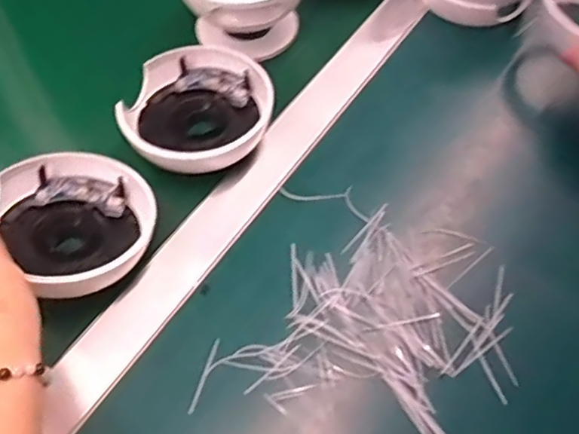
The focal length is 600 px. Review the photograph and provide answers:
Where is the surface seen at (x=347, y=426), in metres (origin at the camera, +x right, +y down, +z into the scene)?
(0.035, 0.127, 0.362)

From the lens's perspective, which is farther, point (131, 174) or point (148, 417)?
point (131, 174)

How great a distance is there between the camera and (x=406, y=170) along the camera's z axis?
47.0 cm

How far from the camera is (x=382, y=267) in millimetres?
419

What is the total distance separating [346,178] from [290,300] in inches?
4.24

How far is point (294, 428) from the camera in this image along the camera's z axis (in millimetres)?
361

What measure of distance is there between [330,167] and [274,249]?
0.079m

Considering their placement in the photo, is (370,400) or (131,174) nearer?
(370,400)

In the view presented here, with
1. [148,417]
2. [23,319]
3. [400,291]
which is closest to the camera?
[23,319]

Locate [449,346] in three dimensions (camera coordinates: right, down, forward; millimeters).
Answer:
(105, 85, 390)

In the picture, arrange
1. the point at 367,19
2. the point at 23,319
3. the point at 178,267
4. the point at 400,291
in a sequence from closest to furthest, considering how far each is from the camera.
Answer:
the point at 23,319, the point at 400,291, the point at 178,267, the point at 367,19

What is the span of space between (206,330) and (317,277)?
83 millimetres

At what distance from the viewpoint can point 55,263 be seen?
40.5 centimetres

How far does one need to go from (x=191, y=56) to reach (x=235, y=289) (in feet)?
0.664

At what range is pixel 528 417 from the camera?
0.366 meters

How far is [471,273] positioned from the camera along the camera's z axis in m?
0.415

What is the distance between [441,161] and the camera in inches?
18.86

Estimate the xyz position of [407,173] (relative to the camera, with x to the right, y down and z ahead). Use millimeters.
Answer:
(93, -34, 468)

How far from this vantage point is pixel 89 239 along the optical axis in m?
0.425

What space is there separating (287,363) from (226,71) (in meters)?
0.249

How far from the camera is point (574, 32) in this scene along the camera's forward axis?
475 millimetres

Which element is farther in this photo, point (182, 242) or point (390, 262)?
point (182, 242)

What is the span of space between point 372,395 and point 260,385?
0.070 metres
